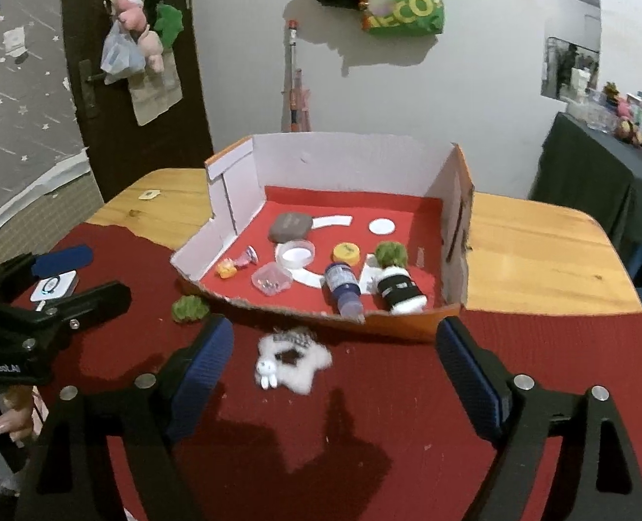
### Estimate how far from the lens the surface at x=118, y=96 is. Round it.
95 cm

### Out of the surface at x=149, y=209 and the surface at x=173, y=63, which is closer in?
The surface at x=149, y=209

### Where along the depth axis is the surface at x=318, y=45, counting from the camera? Round it.
111 cm

